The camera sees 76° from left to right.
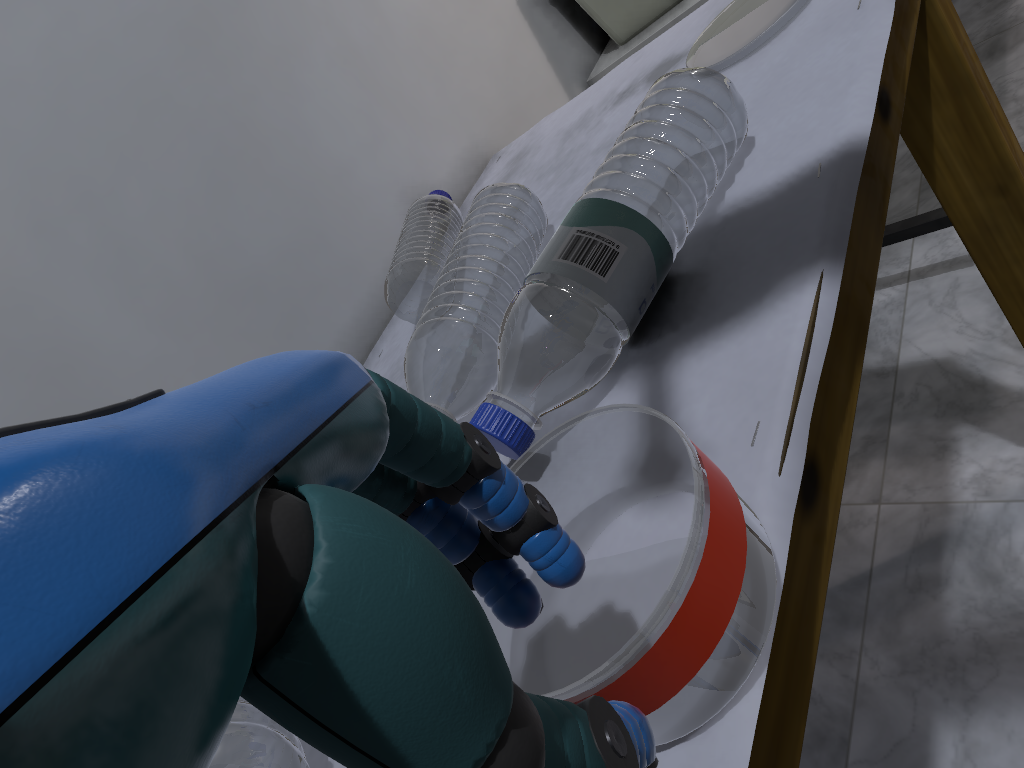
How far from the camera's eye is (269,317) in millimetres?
633

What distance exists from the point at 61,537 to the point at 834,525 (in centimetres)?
27.9

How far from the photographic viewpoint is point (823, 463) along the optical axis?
0.276m

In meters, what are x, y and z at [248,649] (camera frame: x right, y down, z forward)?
(-0.029, 0.029, 0.073)

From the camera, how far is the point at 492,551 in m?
0.185

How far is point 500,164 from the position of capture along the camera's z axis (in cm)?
78.5

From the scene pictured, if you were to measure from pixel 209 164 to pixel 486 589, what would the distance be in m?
0.581

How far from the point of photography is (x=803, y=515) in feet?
0.850

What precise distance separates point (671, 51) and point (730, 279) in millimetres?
363

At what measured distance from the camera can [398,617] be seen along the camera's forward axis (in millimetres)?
83

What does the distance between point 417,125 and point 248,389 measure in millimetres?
753

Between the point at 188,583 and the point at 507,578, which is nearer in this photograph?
the point at 188,583

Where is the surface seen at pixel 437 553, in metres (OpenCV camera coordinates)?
(-0.011, 0.024, 0.095)

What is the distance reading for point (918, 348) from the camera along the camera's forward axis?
44.93 inches

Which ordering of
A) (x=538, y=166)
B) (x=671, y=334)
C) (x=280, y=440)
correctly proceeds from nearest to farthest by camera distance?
(x=280, y=440)
(x=671, y=334)
(x=538, y=166)

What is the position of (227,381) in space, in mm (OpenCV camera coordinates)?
(-44, 0, 101)

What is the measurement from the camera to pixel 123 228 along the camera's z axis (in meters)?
0.566

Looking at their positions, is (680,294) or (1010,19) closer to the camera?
(680,294)

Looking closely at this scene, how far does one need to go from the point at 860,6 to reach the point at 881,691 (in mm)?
835

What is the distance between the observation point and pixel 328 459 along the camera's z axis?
10.3cm

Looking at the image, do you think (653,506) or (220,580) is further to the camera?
(653,506)

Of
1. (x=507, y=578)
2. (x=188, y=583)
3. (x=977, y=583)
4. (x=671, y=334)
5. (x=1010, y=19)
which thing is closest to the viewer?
(x=188, y=583)

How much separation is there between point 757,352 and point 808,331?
0.83 inches
